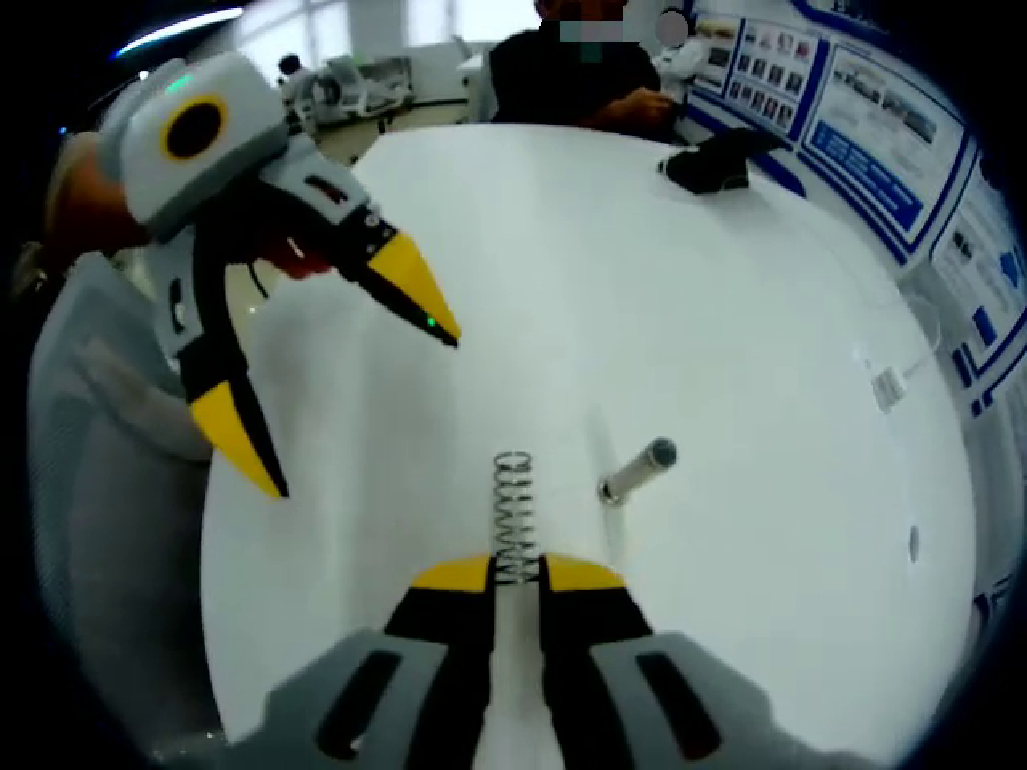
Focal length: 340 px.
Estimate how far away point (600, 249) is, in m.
0.247
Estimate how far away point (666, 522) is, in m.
0.150
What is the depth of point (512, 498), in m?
0.153
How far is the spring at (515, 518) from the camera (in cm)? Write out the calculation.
True size ≈ 1.9 cm
Opposite edges: (493, 518), (535, 518)
Size in the image = 535 - 493 = 42 px
Distance = focal length * true size / size in the image = 340 * 1.9 / 42 = 15.4 cm
